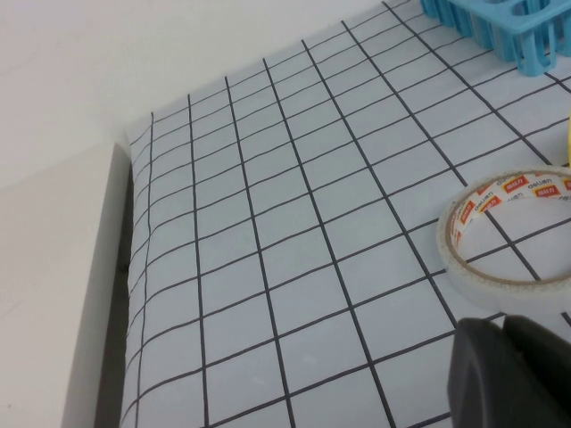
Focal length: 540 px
Operator: Measure the spot at (488, 120) to the spot at (387, 286), straight line. In centimeters, please. Format: JSON
Robot: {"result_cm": 16}
Operator: Estimate the distance between the camera and the spot at (488, 120). In centimeters, please. Format: JSON
Robot: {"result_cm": 39}
Operator: distance between the spot at (20, 312) and the spot at (329, 345)? In centimeters, please. Format: JSON
Robot: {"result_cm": 30}
